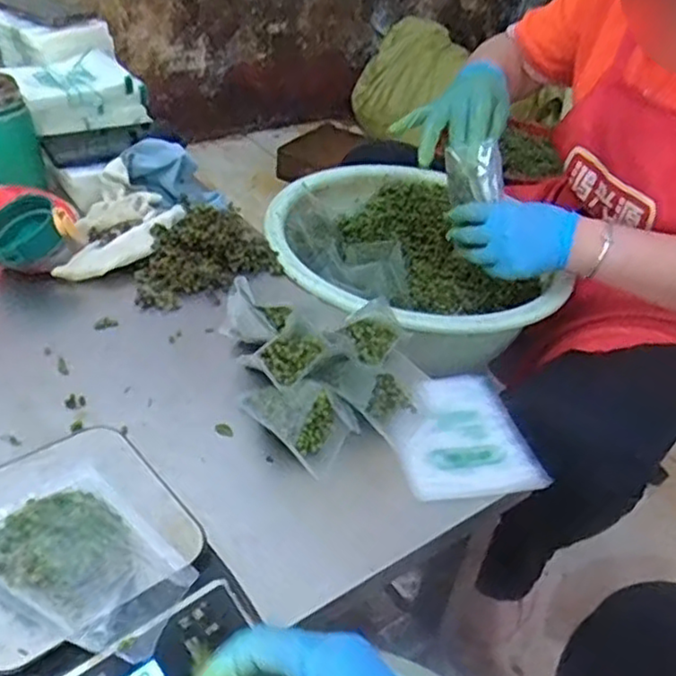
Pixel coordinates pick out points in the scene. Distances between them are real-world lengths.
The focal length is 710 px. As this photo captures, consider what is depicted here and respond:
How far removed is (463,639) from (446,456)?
0.430m

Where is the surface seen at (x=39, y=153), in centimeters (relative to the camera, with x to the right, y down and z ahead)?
(-36.0, -22.3, 85.6)

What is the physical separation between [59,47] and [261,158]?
3.469ft

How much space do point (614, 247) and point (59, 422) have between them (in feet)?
1.856

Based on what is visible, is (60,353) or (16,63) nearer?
(60,353)

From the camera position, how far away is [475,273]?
0.874m

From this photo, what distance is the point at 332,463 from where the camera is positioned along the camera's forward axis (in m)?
0.580

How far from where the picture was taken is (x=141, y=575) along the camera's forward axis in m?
0.400

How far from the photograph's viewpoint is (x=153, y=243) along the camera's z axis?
781 millimetres

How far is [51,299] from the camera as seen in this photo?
0.740 meters

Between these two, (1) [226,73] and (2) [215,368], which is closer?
(2) [215,368]

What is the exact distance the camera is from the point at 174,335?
2.321ft

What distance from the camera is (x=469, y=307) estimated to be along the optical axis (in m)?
0.879

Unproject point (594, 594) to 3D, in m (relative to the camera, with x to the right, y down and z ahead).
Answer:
(0.376, 0.376, 1.037)

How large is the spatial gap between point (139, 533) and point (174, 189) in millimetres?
503

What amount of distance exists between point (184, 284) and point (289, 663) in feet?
1.601

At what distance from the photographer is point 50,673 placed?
398 mm

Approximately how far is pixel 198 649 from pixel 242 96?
1.939 m

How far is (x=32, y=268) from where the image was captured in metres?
0.761

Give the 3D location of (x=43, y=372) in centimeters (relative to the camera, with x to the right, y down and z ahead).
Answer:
(-26.8, 3.1, 64.5)

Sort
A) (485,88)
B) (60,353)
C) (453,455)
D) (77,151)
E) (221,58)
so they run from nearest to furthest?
(453,455)
(60,353)
(485,88)
(77,151)
(221,58)

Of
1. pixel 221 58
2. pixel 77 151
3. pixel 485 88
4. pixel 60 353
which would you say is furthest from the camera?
pixel 221 58

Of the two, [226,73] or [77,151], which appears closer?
[77,151]
